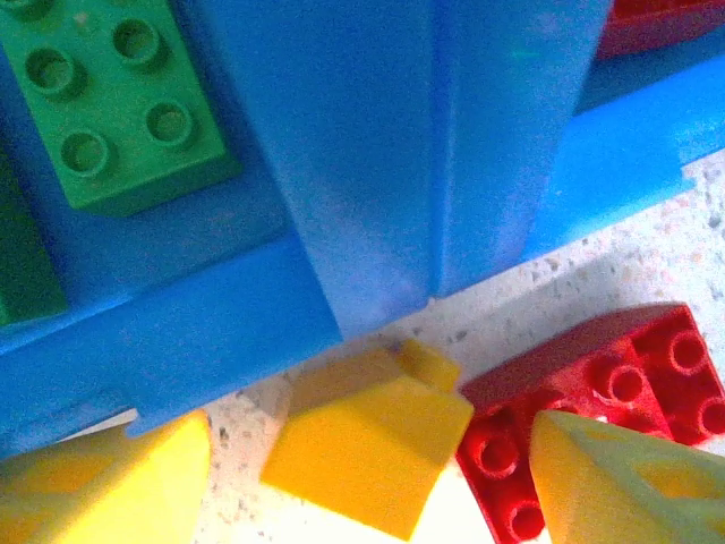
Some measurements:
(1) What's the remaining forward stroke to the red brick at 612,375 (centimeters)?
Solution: ~0.7 cm
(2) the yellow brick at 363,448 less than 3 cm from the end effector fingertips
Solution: yes
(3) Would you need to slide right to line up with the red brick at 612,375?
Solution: yes
